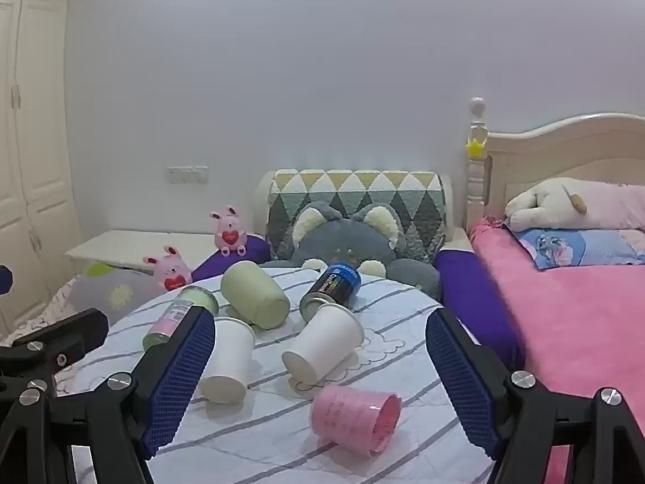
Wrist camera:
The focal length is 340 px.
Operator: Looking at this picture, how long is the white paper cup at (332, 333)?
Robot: 3.9 in
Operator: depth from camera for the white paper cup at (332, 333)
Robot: 14.8 in
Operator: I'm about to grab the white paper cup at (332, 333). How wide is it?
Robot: 2.3 in
